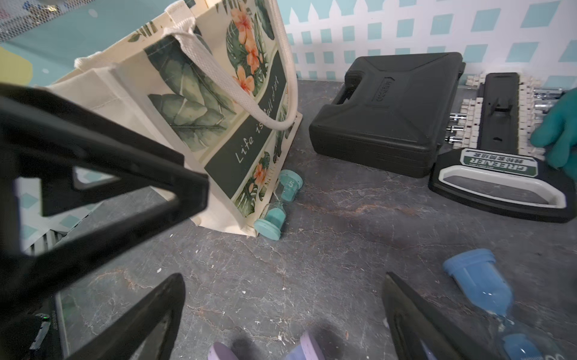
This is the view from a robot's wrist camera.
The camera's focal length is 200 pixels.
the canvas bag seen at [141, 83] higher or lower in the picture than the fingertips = higher
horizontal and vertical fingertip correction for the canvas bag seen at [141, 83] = left: 12.4 cm / up: 7.6 cm
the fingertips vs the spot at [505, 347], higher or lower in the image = higher
